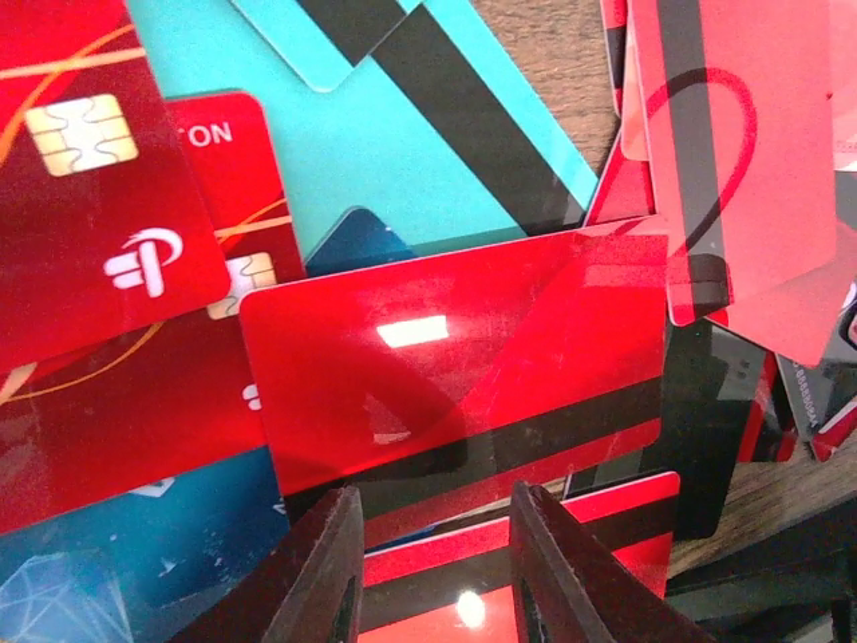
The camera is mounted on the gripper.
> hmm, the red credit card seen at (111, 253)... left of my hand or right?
Left.
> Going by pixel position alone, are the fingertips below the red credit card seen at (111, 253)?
Yes.
